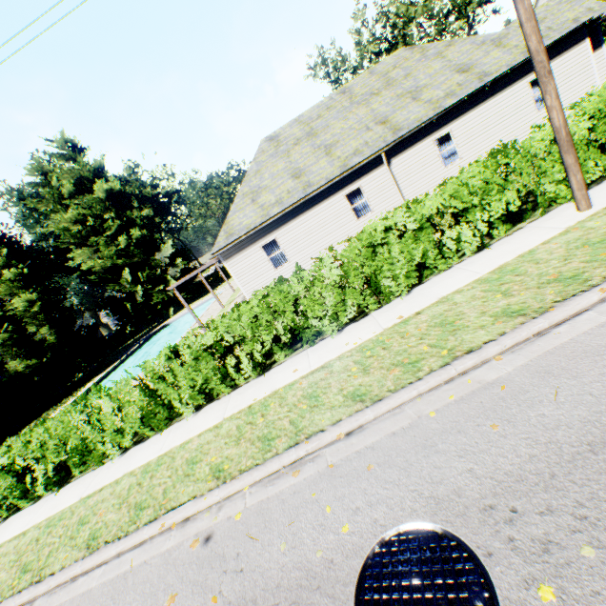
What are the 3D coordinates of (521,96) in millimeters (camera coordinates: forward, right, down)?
(14612, 10504, -9917)

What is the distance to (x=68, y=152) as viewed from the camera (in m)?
37.5

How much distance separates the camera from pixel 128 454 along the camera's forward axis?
785 centimetres

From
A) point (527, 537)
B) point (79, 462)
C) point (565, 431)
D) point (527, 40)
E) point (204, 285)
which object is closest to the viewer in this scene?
point (527, 537)

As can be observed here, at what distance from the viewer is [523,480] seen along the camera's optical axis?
8.99ft

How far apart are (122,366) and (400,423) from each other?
99.2 ft

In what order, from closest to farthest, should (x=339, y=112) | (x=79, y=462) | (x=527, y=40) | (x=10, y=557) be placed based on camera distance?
(x=527, y=40) < (x=10, y=557) < (x=79, y=462) < (x=339, y=112)

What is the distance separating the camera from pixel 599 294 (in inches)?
159

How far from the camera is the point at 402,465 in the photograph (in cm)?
353

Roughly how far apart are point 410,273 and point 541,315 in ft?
9.96

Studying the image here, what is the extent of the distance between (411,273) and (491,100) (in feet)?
44.2

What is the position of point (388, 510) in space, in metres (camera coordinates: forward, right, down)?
(3.17, 0.89, 2.15)

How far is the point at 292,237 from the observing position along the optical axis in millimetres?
15914

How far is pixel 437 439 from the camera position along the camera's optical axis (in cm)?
357

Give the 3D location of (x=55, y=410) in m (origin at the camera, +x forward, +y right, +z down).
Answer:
(22.78, -18.43, 7.98)

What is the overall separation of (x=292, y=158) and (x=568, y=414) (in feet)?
55.9

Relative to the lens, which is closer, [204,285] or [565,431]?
[565,431]

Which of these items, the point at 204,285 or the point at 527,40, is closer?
the point at 527,40

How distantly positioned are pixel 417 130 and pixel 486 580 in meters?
16.4

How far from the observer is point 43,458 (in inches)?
324

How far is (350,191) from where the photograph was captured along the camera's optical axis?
50.6ft

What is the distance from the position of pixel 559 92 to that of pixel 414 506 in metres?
20.2

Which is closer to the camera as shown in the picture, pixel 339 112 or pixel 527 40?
pixel 527 40
